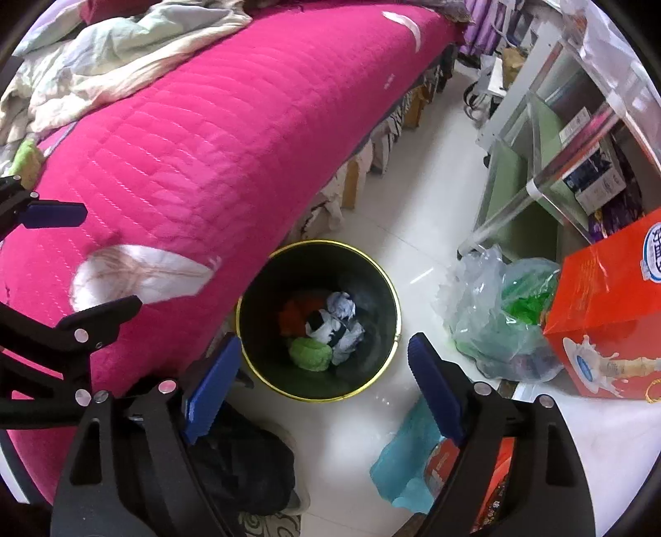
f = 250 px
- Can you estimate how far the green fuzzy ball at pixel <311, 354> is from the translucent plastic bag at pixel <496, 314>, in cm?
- ~36.6 centimetres
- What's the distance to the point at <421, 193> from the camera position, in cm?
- It's about 69.5 centimetres away.
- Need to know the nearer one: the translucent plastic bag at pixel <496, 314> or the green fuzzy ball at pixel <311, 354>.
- That's the translucent plastic bag.
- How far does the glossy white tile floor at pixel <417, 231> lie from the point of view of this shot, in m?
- I'd estimate 0.662 metres.
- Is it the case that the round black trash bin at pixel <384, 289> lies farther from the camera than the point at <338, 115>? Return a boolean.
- true
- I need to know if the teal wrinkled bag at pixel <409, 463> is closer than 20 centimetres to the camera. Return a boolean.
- false
